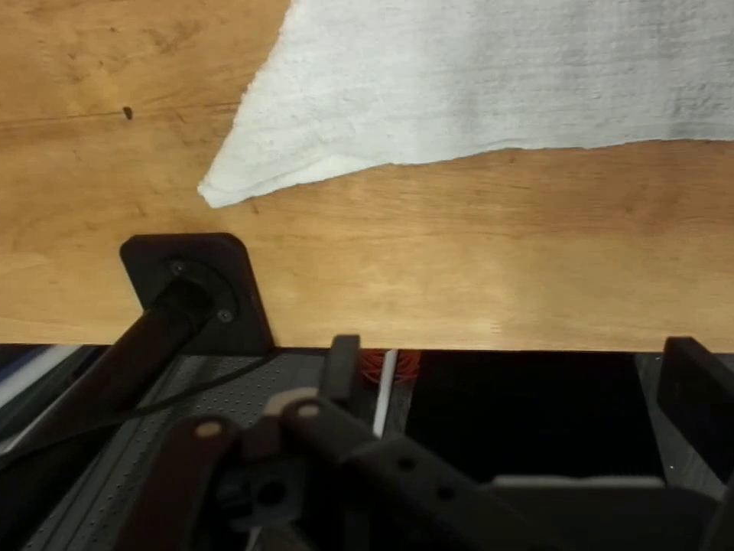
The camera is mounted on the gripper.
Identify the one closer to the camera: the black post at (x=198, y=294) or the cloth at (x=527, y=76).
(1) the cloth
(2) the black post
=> 1
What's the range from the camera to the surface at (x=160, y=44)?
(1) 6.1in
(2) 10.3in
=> 2
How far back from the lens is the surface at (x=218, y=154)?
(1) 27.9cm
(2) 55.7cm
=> 1
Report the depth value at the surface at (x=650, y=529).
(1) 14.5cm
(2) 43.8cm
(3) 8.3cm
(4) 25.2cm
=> 3
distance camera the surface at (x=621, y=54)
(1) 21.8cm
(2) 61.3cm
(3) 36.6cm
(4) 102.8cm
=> 1
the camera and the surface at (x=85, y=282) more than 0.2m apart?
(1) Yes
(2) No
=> 1
